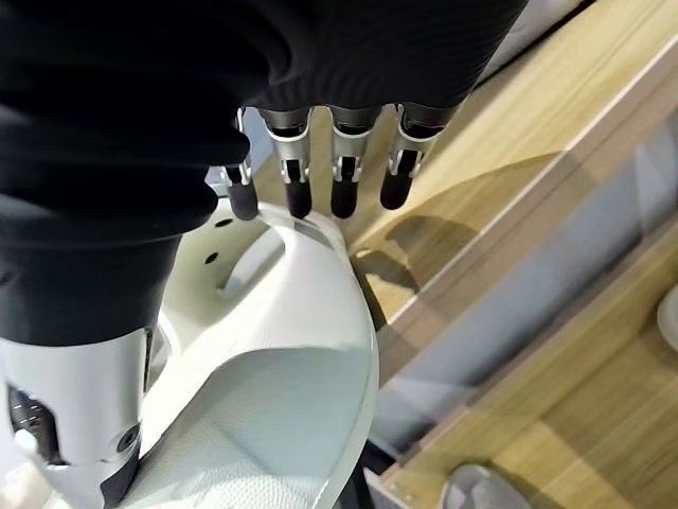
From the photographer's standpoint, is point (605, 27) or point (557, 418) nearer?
point (605, 27)

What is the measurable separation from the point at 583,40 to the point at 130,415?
205mm

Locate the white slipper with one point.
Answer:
(287, 351)

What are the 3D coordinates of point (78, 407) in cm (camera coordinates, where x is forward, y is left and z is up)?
(6.6, 4.8, -2.7)

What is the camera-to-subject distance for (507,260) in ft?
0.379

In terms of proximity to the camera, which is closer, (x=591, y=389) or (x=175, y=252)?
(x=175, y=252)

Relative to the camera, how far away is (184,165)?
54mm

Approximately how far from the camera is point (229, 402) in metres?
0.098

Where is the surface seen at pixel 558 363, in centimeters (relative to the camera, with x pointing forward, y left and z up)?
(36.7, -25.8, -10.1)

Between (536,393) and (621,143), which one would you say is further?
(536,393)

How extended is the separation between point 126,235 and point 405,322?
0.096 m

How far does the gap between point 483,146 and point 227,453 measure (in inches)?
6.16

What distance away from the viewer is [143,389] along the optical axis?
77 millimetres

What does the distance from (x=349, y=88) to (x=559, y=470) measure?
0.463 metres

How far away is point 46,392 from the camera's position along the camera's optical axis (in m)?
0.063

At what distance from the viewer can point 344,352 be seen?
10.8 centimetres

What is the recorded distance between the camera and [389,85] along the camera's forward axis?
0.236 feet

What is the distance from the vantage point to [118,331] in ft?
0.206
